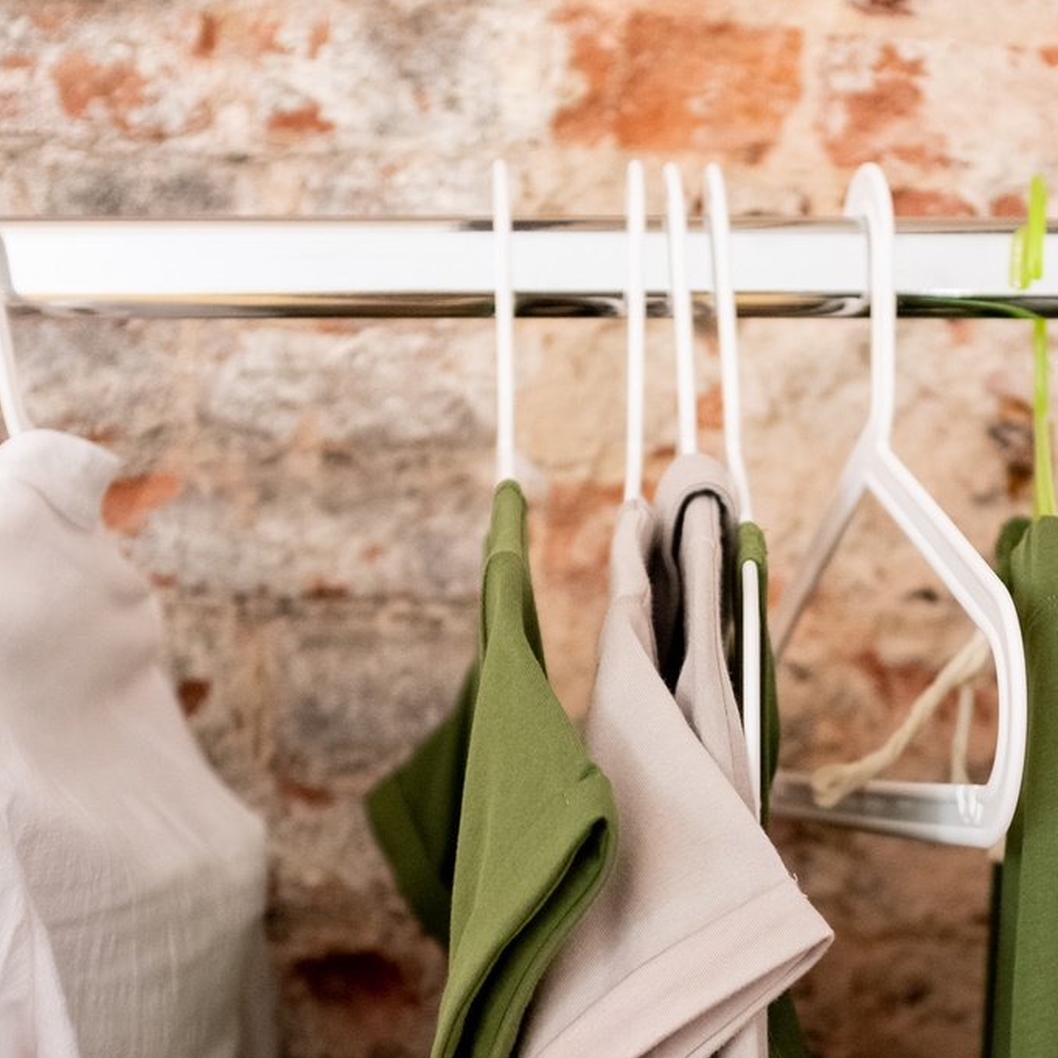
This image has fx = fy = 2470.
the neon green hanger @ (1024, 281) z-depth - 85.2 centimetres
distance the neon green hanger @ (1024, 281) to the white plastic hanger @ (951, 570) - 12.3 centimetres
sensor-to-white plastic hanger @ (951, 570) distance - 79.8 centimetres
